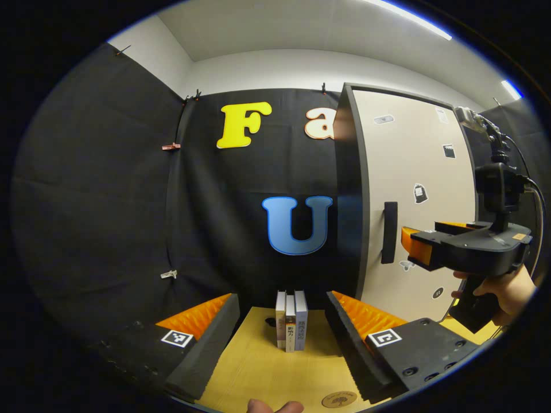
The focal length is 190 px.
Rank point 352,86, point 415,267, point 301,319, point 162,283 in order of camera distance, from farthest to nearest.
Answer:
point 162,283
point 301,319
point 352,86
point 415,267

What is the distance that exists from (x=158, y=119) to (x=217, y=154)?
391 millimetres

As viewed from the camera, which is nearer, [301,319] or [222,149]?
[301,319]

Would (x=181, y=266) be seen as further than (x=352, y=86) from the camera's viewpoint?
Yes

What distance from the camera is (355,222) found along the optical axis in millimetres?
418

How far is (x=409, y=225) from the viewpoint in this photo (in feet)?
1.056

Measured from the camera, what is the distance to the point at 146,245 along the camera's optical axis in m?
0.621

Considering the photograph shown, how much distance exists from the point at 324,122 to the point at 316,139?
133 millimetres

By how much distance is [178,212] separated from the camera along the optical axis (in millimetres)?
807

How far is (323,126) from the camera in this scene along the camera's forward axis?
839mm

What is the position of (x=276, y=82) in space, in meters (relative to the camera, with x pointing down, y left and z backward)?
(-0.855, -0.001, -0.878)

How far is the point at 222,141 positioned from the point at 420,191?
0.864 meters

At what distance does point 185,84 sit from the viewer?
91.2cm

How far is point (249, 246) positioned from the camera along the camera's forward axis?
0.816 m

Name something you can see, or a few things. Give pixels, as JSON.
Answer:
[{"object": "desk", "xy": [265, 367]}, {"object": "coaster", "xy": [339, 399]}]

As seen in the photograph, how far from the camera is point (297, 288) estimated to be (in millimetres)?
787

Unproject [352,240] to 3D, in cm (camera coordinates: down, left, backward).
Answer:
(9.8, -19.9, -43.7)

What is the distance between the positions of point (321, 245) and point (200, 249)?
0.572 metres
